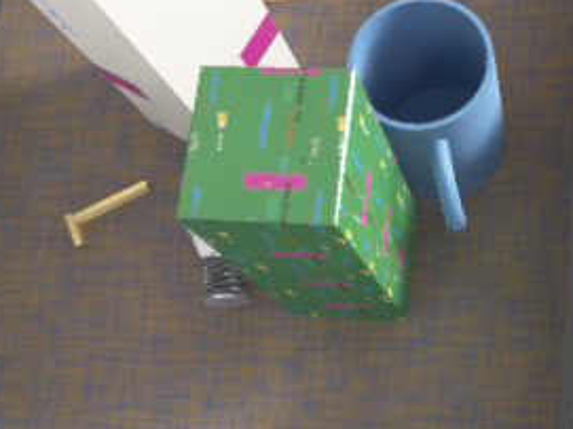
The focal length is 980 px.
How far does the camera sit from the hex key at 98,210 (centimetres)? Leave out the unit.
63.2

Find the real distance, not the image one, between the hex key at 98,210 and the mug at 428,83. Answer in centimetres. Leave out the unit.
21.6

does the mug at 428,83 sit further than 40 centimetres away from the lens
Yes.

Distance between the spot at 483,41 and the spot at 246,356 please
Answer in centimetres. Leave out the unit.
22.7

